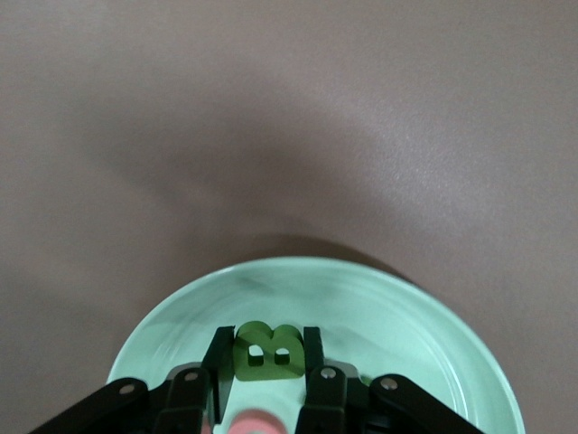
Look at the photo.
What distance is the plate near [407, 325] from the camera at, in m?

0.164 m

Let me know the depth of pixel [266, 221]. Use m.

0.171 m

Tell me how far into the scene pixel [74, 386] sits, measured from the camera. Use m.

0.198 m

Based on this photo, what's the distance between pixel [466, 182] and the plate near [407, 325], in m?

0.072 m

